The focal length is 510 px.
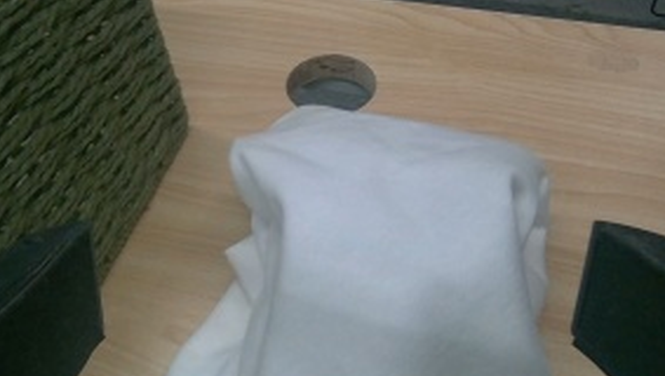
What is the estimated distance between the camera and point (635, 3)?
132.0cm

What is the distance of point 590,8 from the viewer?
4.304 feet

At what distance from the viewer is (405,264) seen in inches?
5.12

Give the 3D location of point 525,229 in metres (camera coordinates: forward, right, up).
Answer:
(0.146, 0.053, -0.012)

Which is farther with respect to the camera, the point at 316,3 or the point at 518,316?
the point at 316,3

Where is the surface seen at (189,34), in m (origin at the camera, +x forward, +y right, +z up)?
(0.317, -0.090, 0.097)

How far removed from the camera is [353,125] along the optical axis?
0.185m

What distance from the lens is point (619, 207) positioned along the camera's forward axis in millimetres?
236

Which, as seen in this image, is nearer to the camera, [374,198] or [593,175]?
[374,198]

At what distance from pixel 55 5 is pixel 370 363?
5.76 inches

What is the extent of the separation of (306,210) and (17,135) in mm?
96

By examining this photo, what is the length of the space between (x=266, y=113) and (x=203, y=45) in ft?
0.242

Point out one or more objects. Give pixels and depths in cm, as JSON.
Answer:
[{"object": "cloth", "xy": [381, 311], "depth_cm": 12.5}, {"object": "round cap", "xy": [332, 78], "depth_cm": 30.6}]

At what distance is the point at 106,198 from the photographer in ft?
0.670

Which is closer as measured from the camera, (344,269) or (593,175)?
(344,269)

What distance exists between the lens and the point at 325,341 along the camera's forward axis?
125 mm

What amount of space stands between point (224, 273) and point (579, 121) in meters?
0.191

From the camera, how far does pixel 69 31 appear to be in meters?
0.168
